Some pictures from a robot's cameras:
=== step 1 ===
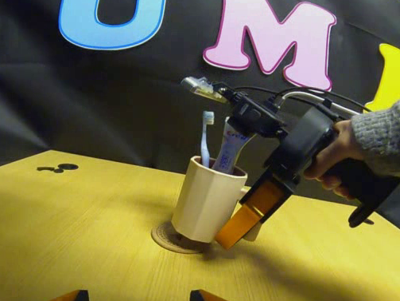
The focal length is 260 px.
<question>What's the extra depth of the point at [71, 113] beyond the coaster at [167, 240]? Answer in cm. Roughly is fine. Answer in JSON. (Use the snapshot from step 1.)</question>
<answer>{"answer_cm": 31}</answer>
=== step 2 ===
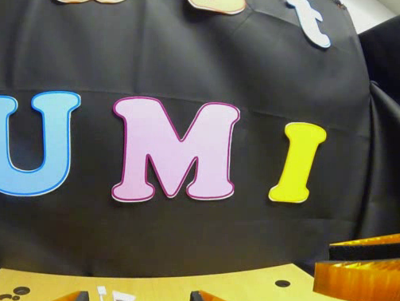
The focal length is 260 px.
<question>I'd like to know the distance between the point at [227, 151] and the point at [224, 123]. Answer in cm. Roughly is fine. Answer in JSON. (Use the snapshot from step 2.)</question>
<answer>{"answer_cm": 9}</answer>
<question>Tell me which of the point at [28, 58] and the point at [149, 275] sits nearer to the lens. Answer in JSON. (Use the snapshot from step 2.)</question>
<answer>{"answer": "point at [28, 58]"}</answer>
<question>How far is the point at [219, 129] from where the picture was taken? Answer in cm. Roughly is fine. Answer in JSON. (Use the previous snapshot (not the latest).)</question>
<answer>{"answer_cm": 69}</answer>
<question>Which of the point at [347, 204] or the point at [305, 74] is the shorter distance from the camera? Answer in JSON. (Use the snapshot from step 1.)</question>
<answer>{"answer": "point at [305, 74]"}</answer>
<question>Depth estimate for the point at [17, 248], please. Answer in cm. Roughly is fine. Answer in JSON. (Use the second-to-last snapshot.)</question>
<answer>{"answer_cm": 23}</answer>
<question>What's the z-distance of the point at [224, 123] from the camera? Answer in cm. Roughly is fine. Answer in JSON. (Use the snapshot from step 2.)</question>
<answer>{"answer_cm": 74}</answer>
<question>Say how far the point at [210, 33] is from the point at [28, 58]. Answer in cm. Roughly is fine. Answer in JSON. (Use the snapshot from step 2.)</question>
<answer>{"answer_cm": 54}</answer>
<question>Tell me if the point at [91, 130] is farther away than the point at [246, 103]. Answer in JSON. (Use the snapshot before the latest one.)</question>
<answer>{"answer": true}</answer>
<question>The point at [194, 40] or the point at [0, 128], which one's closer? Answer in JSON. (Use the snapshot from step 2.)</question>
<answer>{"answer": "point at [0, 128]"}</answer>
